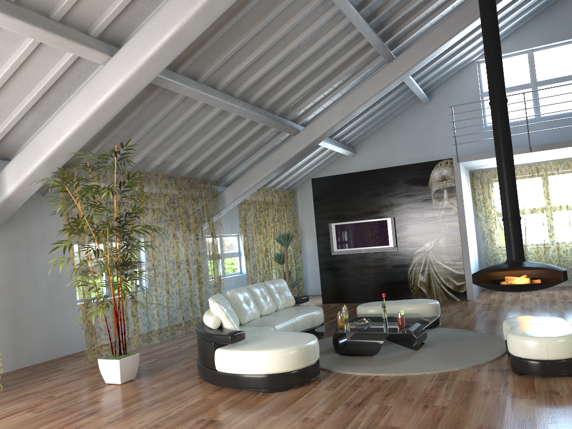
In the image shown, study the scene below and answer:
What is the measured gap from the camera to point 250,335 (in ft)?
16.7

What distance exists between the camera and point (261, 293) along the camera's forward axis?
6476 mm

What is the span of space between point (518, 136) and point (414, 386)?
7.62 metres

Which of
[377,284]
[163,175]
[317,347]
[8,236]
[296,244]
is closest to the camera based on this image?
[317,347]

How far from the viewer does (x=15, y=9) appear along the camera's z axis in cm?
398

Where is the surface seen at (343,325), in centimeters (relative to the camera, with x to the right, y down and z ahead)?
(64, 123, 551)

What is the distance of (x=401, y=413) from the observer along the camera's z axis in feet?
11.8

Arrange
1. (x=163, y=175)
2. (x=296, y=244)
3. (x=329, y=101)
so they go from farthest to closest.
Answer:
1. (x=296, y=244)
2. (x=163, y=175)
3. (x=329, y=101)

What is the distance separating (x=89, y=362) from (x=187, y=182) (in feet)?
16.1

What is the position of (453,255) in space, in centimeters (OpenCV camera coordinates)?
(306, 75, 907)

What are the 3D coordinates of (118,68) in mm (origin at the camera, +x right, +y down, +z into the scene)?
(-1603, -1394, 4745)

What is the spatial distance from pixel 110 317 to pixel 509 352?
7490mm

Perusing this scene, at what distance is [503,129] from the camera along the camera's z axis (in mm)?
6740

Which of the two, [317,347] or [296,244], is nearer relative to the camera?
[317,347]

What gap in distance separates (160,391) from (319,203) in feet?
20.2

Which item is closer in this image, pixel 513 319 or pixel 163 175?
pixel 513 319

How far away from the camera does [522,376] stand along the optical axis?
4225mm

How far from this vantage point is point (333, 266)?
10.1m

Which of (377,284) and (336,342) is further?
(377,284)

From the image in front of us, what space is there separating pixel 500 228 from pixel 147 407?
13.0 m

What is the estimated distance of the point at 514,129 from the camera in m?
10.2

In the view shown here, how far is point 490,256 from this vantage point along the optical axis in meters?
14.7

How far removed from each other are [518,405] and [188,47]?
189 inches
